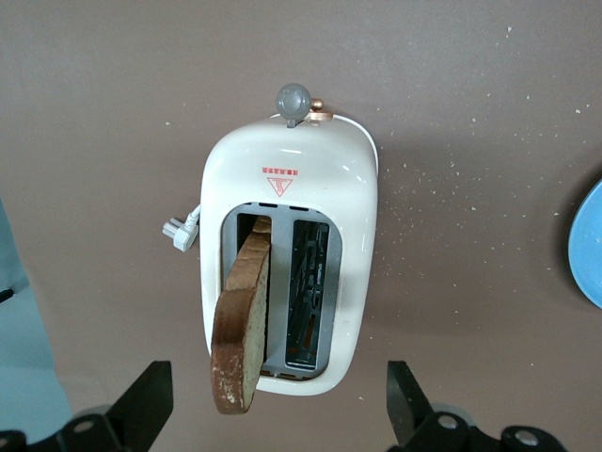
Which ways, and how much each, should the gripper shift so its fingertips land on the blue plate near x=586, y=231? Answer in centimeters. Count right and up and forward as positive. (+29.9, +4.3, +21.0)
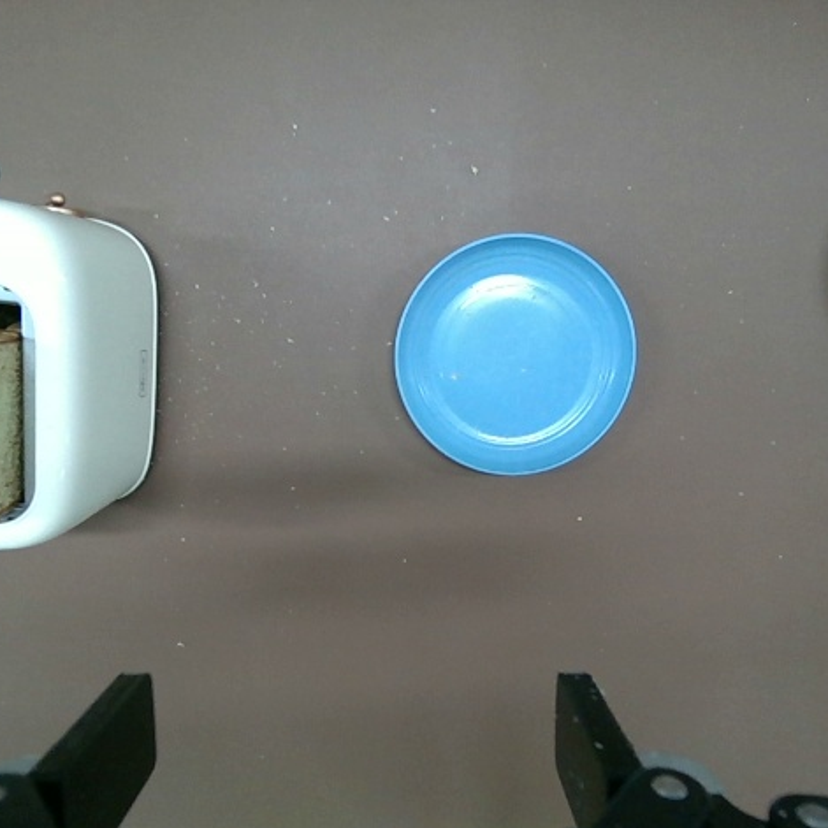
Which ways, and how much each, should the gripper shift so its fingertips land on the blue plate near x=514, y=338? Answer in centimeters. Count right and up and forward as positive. (+10.4, +10.2, +41.6)
